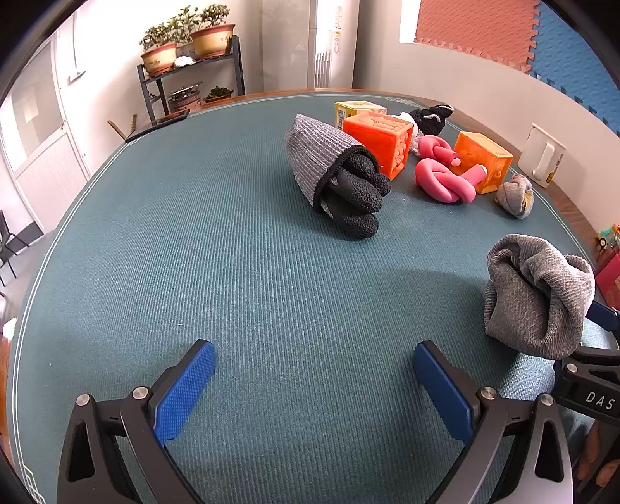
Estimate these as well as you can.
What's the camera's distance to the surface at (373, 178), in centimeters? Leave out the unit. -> 13.9
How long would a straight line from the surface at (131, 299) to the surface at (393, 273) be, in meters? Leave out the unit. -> 0.164
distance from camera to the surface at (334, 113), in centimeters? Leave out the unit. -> 33.6
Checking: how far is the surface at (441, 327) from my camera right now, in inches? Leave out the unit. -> 4.4
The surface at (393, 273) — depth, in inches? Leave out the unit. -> 5.2
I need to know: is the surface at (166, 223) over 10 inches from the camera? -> No.
